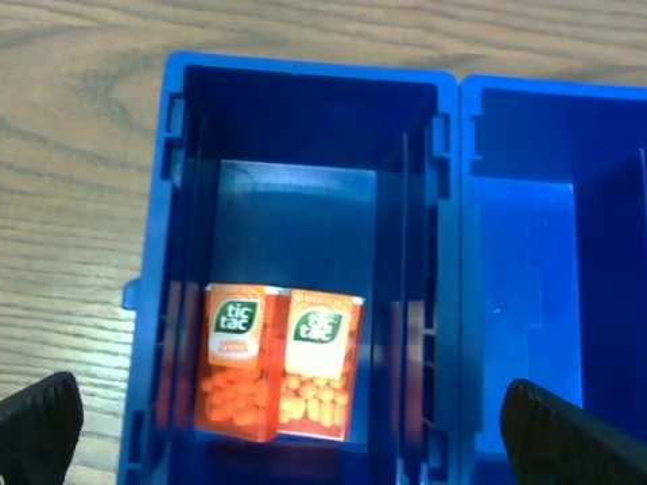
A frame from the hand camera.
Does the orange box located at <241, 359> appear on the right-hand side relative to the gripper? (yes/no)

No

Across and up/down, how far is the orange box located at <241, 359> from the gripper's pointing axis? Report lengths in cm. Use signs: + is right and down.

[-2.1, 4.6]

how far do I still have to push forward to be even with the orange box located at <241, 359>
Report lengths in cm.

6.6

